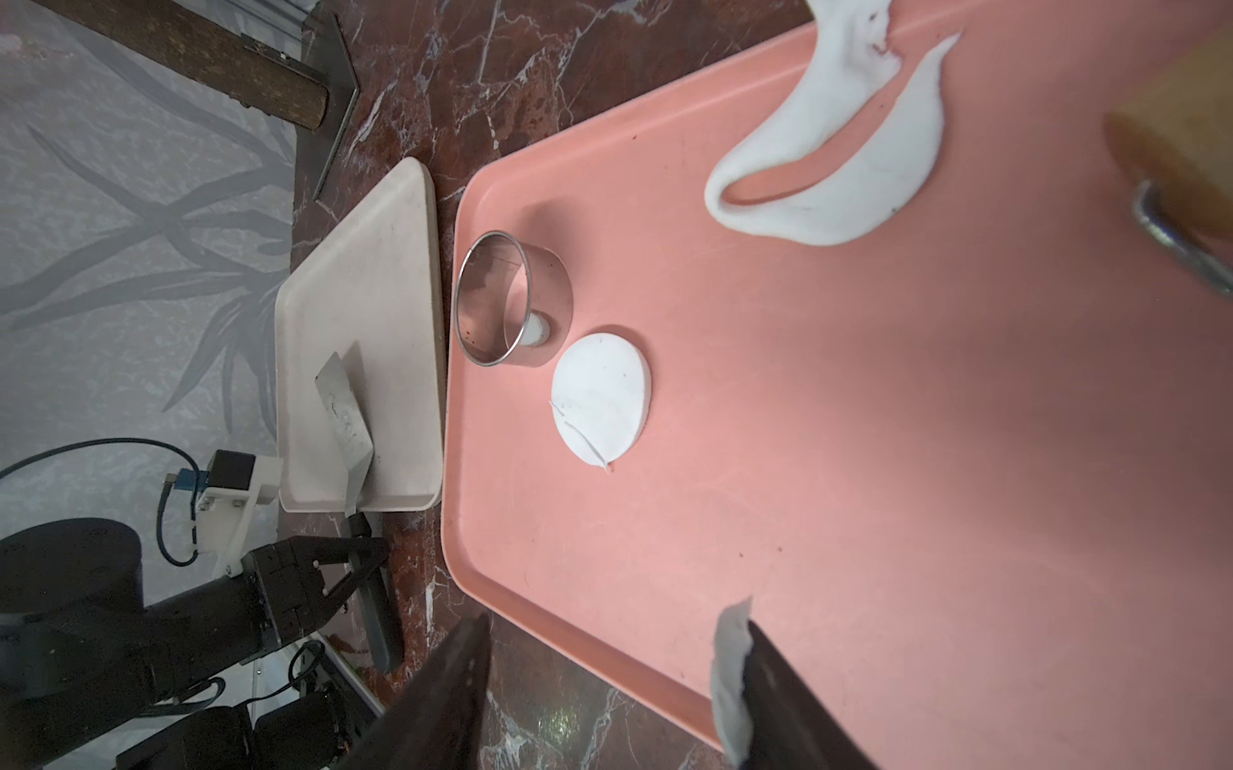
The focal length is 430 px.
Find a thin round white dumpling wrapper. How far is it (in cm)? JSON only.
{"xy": [601, 378], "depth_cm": 22.9}
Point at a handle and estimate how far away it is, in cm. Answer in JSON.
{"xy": [383, 629], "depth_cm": 36.8}
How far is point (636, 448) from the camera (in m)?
0.222
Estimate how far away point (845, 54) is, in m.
0.157
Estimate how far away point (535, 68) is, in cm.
28.3
